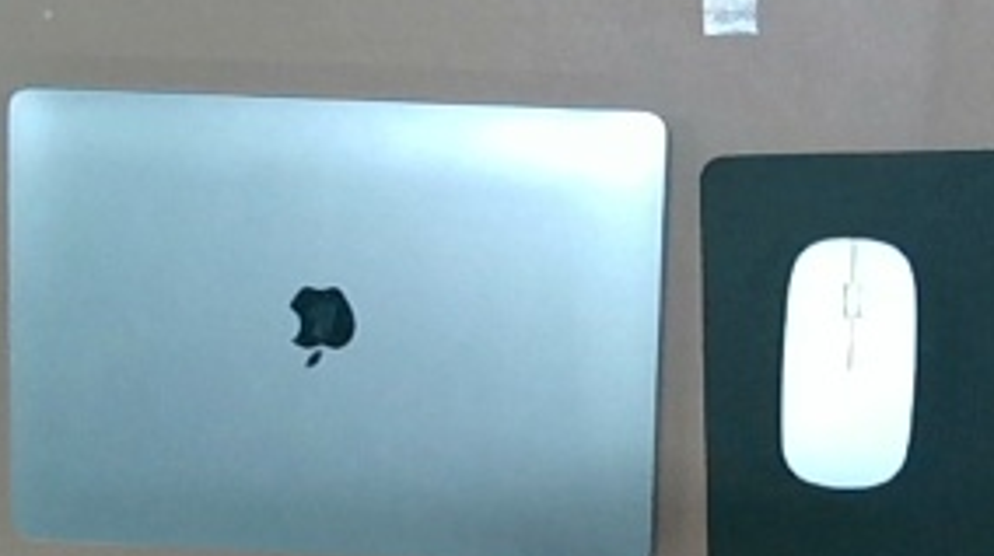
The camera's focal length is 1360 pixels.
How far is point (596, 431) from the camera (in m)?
0.62
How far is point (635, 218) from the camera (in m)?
0.61
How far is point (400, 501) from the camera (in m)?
0.63
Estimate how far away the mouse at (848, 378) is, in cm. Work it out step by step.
Physical size ≈ 11.4 cm
Edges: (848, 239), (848, 487)
Size in pixels = 487 - 239 = 248 px
Distance from the camera = focal length × physical size / size in pixels = 1360 × 11.4 / 248 = 62.5 cm
